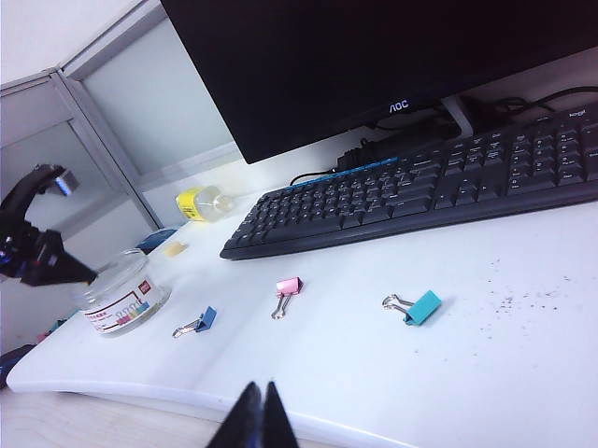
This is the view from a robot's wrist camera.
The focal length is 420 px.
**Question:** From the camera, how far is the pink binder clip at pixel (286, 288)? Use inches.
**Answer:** Depth: 16 inches.

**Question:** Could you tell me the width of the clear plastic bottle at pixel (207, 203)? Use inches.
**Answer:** I'd put it at 2 inches.

